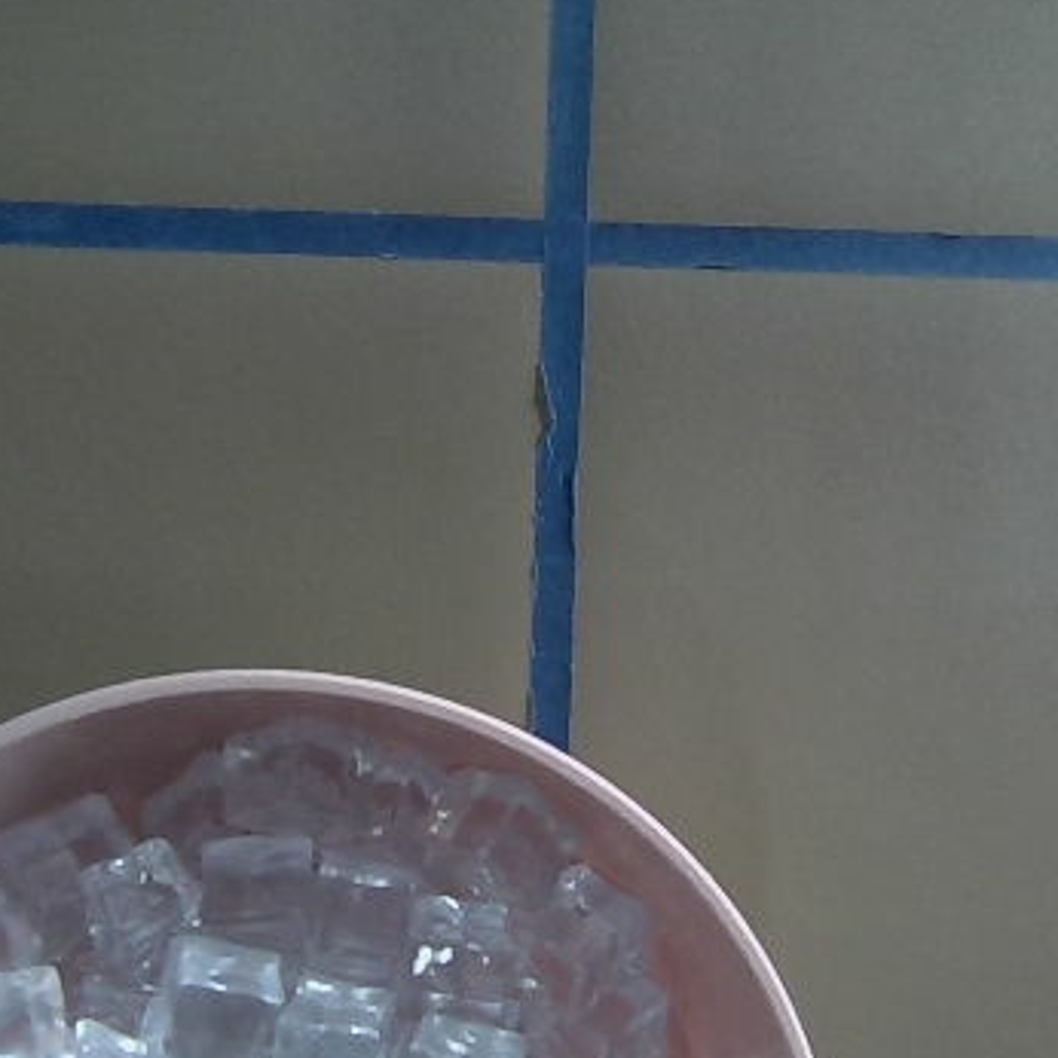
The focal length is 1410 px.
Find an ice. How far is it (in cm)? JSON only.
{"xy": [212, 1016], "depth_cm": 27.0}
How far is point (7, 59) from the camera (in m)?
0.33
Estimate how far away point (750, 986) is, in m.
0.26
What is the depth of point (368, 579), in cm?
33.8
